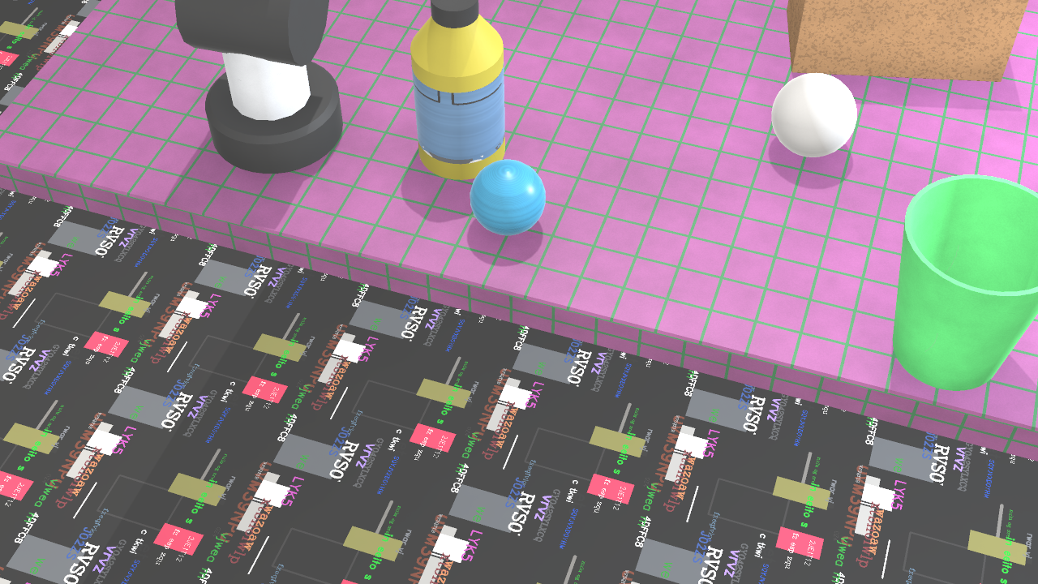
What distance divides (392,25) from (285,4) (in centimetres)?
20.8

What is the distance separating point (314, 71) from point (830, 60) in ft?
1.214

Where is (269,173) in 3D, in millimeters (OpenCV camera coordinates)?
(-169, -81, 926)

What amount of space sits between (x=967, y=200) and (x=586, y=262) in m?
0.235

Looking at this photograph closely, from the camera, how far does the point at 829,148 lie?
2.991 feet

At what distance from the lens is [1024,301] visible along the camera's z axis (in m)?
0.728

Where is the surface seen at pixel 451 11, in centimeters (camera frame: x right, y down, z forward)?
(-4.2, -17.2, 83.8)

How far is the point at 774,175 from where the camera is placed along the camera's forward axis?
92.8 cm

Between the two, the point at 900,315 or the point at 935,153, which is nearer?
the point at 900,315

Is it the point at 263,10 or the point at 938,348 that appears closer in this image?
the point at 938,348

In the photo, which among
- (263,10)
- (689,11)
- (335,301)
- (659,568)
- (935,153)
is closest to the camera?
(263,10)

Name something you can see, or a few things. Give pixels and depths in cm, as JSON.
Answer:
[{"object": "ball", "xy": [814, 114], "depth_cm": 89.7}]

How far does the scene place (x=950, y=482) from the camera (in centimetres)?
150.9

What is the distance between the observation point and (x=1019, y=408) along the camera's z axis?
800 millimetres

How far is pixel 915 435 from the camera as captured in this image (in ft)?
5.087

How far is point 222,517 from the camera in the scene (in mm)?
1485

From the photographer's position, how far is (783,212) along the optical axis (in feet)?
2.968

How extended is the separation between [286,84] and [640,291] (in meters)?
0.270
